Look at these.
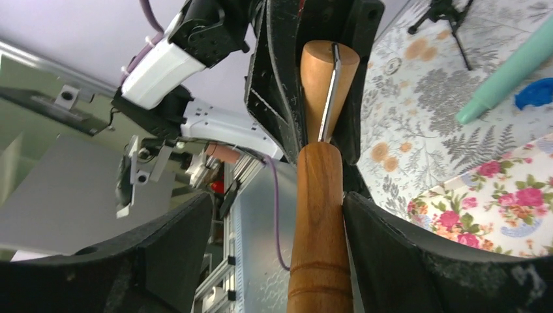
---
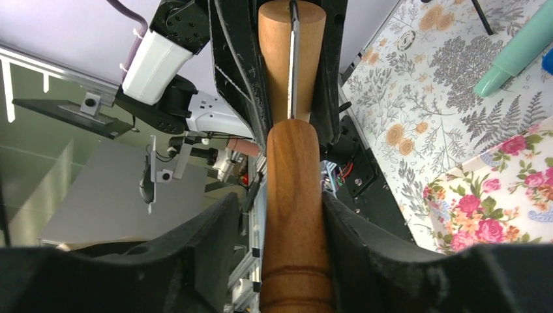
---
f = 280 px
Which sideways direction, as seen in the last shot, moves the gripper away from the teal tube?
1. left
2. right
1.
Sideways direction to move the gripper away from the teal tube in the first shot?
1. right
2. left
2.
